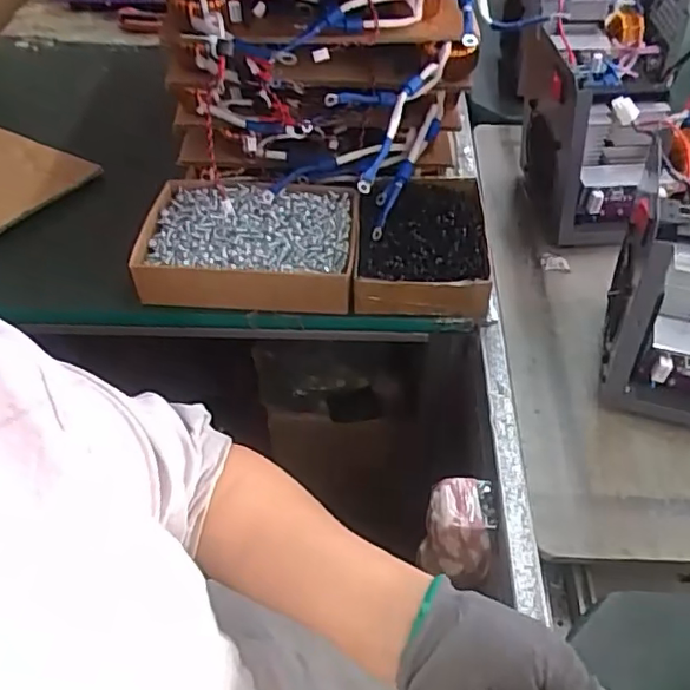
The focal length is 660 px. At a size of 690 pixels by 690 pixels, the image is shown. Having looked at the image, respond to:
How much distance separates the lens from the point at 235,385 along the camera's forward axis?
0.992 metres

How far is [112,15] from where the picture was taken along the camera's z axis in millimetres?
1055

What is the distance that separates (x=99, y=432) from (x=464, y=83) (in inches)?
20.30

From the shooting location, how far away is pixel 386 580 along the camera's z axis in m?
0.391

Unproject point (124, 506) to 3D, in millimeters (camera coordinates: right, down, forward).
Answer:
(-107, 78, 328)

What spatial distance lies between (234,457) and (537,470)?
242 mm

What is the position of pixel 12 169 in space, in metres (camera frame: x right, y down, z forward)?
(-0.404, -0.214, 0.813)

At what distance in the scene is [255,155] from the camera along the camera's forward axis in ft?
2.334

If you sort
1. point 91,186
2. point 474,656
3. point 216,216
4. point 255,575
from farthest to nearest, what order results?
1. point 91,186
2. point 216,216
3. point 255,575
4. point 474,656

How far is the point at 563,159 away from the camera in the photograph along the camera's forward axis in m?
0.657

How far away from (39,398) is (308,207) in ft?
1.437

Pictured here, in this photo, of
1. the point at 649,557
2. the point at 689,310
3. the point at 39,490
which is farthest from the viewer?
the point at 689,310

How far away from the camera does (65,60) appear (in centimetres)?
103.3

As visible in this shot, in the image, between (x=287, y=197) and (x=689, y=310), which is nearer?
(x=689, y=310)

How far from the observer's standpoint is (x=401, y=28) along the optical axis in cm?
62.1

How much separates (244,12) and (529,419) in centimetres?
45.8

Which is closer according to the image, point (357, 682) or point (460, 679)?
point (460, 679)

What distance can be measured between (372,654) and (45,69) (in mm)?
1029

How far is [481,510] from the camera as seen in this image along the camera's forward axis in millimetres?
528

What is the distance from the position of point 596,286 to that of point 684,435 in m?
0.185

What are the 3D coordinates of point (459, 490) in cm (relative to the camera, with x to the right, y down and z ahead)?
(9.2, 11.6, 53.3)

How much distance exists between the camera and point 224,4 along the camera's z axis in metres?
0.609

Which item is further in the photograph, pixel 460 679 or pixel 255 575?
pixel 255 575
